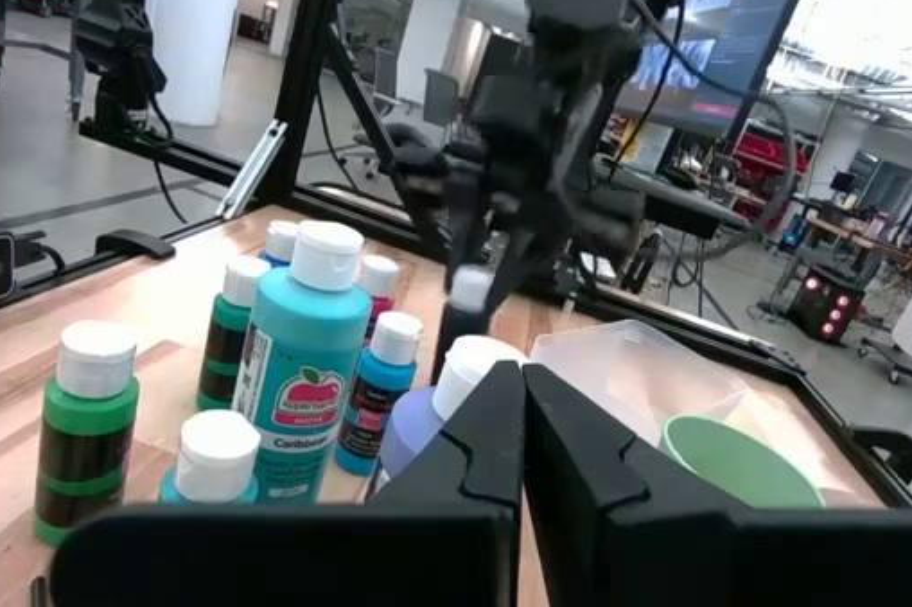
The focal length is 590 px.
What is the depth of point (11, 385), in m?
0.33
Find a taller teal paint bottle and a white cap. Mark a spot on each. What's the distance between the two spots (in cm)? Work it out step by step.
Taller teal paint bottle: at (313, 309), depth ≈ 23.5 cm
White cap: at (97, 343), depth ≈ 23.4 cm
Difference in the image plane ≈ 8.8 cm
Depth difference = 23.5 − 23.4 = 0.1 cm
Straight-line distance = √(difference in the image plane² + depth difference²) = √(8.8² + 0.1²) = 8.8 cm
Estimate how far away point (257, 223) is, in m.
0.69
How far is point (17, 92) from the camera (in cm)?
349.3
